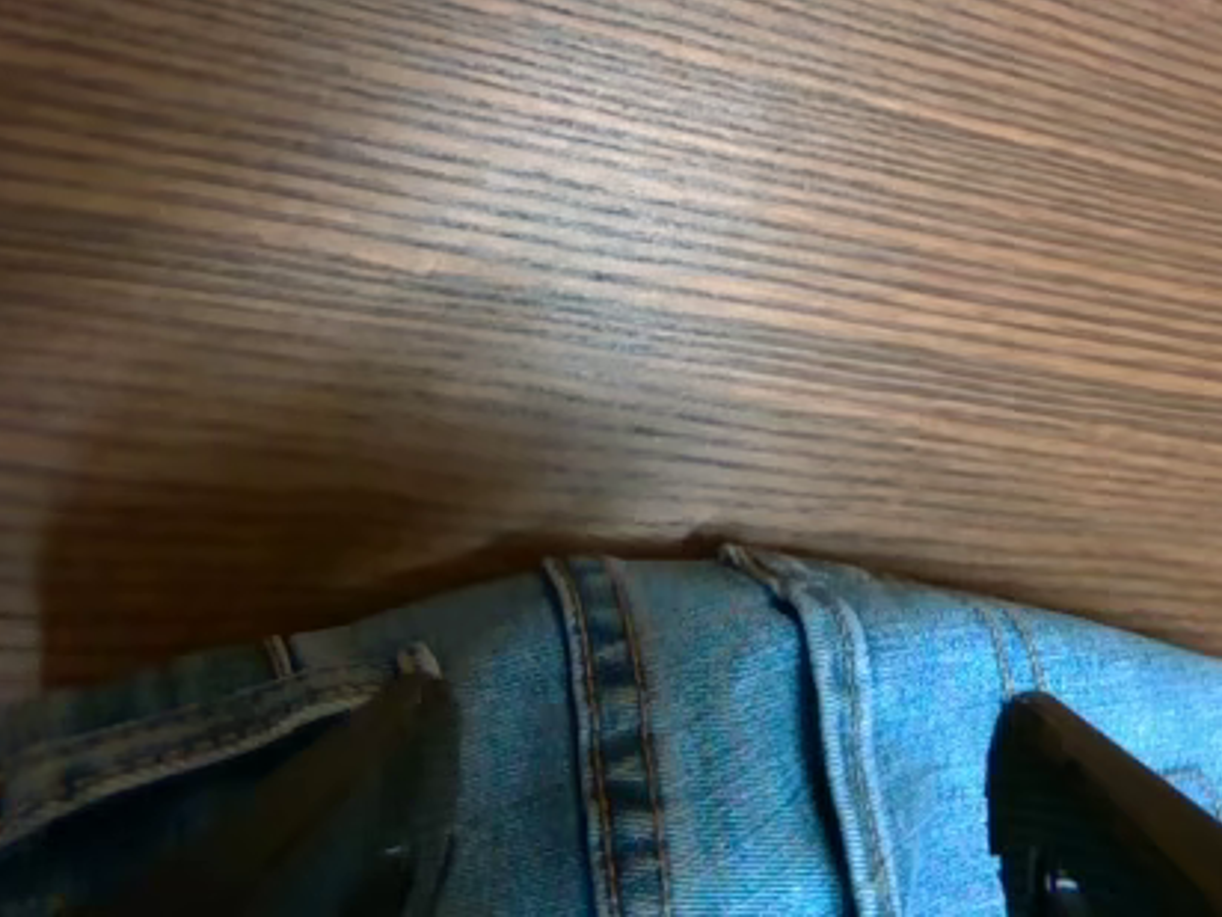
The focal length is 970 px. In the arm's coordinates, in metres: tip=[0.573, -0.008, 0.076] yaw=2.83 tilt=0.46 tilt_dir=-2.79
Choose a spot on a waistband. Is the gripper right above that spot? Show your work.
Waistband: pixel (668, 627)
Where the gripper would land: (583, 531)
Error right in the image ≈ 0.008 m
Error up in the image ≈ -0.010 m
Image right, in the arm's axes = (cos(yaw), sin(yaw)) = (cos(2.83), sin(2.83)) = (-0.952, 0.307)
Image up, in the arm's axes = (-sin(yaw), cos(yaw)) = (-0.307, -0.952)
Move = error right × image right + error up × image up = 0.008 × (-0.952, 0.307) + (-0.010) × (-0.307, -0.952) = (-0.005, 0.012) m
Goal = tip + move = (0.573, -0.008) + (-0.005, 0.012) = (0.568, 0.004) m
Distance to move = √((-0.005)² + 0.012²) = 0.013 m
Lined up (within 0.02 m)? 0.013 < 0.02, so yes
